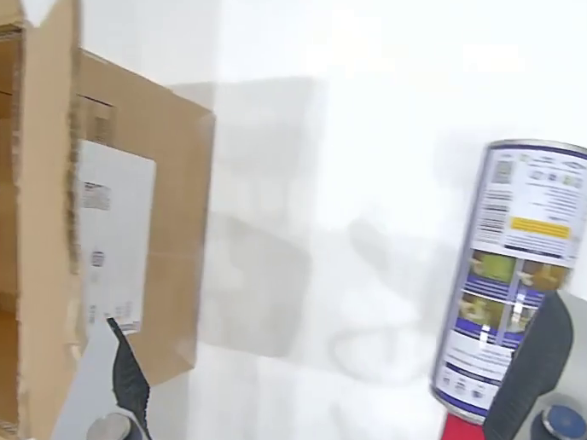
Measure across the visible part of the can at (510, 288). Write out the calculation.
Physical span ≈ 16.5 cm
Edge pixels: (477, 423), (547, 142)
Span in the image = √((547 - 477)² + (423 - 142)²) = 290 px
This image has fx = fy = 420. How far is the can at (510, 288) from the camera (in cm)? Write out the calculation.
Distance = focal length × physical span / span in the image = 420 × 16.5 / 290 = 23.9 cm
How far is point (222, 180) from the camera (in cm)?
35.9
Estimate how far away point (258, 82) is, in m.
0.336
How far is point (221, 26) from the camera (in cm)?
34.2
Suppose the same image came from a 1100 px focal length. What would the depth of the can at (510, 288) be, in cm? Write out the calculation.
Distance = focal length × physical span / span in the image = 1100 × 16.5 / 290 = 62.6 cm
